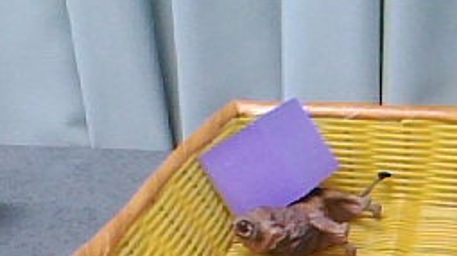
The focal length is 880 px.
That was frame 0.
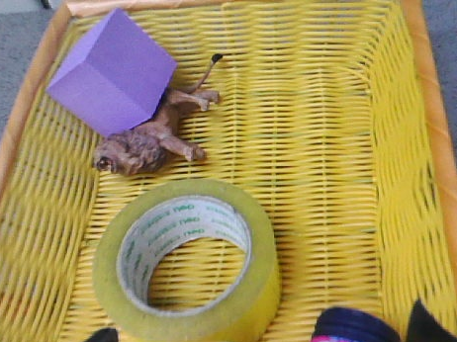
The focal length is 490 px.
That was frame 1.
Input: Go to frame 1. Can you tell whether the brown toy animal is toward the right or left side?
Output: left
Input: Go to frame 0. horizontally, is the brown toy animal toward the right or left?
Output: right
